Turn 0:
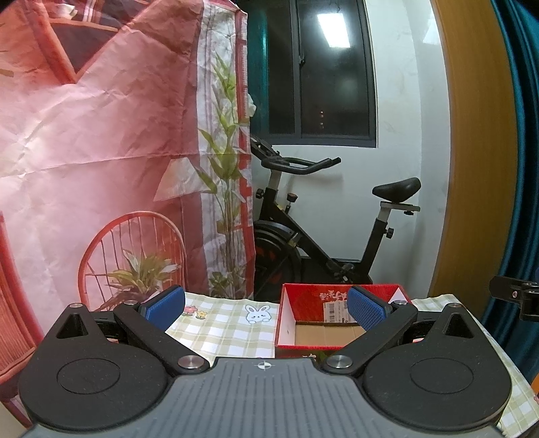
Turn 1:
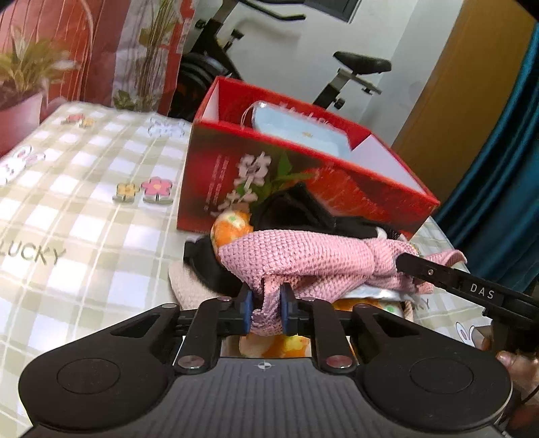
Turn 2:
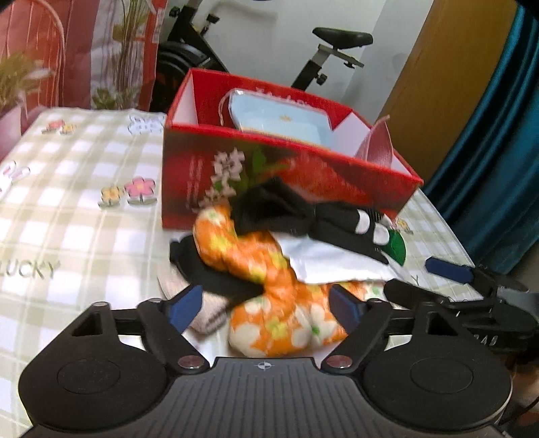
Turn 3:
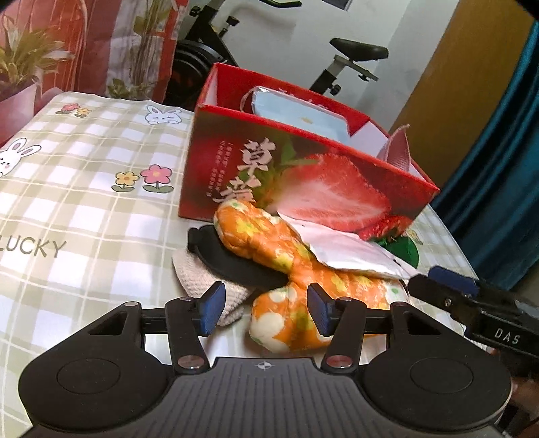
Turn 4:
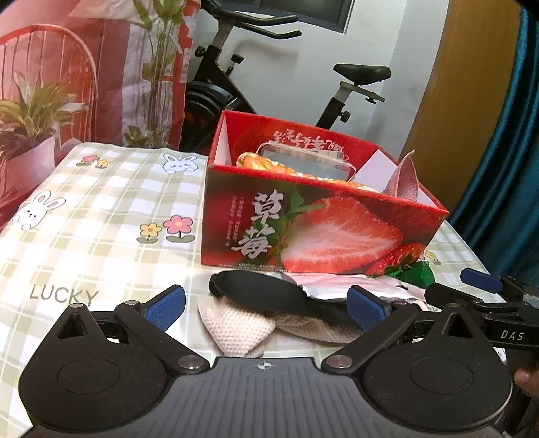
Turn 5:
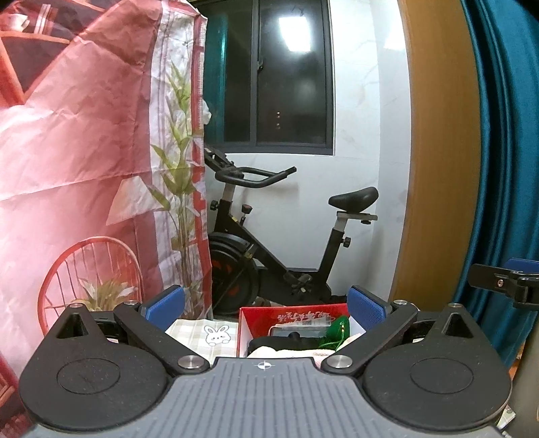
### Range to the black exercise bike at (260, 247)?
51.5in.

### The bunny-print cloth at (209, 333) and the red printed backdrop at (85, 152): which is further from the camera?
The bunny-print cloth.

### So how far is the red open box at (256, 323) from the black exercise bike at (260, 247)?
28.1in.

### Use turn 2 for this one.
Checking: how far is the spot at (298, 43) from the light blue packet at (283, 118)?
39.9in.

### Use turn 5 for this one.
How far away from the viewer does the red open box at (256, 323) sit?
24.0in.

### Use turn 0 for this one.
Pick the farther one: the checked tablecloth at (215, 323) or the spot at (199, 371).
The checked tablecloth at (215, 323).

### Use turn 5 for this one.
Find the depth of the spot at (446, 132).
26.7in.

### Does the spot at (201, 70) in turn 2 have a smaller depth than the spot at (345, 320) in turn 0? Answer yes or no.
Yes.

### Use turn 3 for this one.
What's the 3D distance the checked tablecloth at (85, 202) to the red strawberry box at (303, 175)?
9.4in.

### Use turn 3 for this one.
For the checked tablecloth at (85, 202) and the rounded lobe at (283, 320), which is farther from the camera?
The checked tablecloth.

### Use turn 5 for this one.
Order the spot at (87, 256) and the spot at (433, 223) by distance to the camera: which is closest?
The spot at (87, 256).

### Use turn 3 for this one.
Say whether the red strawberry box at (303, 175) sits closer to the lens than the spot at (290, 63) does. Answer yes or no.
Yes.

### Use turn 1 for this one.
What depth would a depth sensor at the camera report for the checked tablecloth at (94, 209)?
9.4in.

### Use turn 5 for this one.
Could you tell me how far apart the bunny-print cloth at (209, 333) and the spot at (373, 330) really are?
27.0in.

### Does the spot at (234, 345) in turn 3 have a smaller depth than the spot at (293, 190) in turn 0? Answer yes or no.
Yes.

